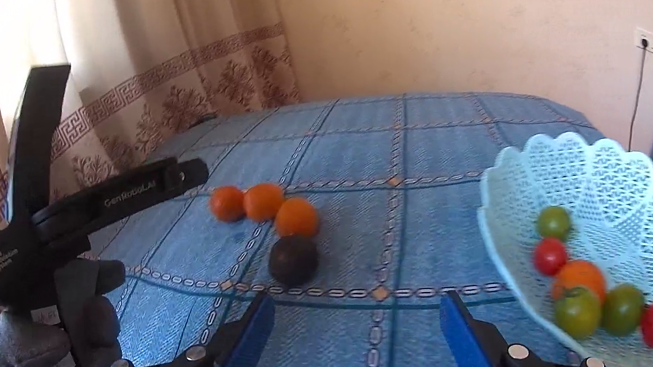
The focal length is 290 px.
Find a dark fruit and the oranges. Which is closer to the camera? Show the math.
Dark fruit: at (293, 260), depth ≈ 19.9 cm
Oranges: at (263, 200), depth ≈ 25.8 cm
Comparison: 19.9 < 25.8
Closer: dark fruit
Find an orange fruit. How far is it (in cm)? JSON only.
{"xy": [580, 278], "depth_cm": 12.5}
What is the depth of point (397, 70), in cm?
95.1
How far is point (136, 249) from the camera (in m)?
0.264
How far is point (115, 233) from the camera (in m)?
0.296
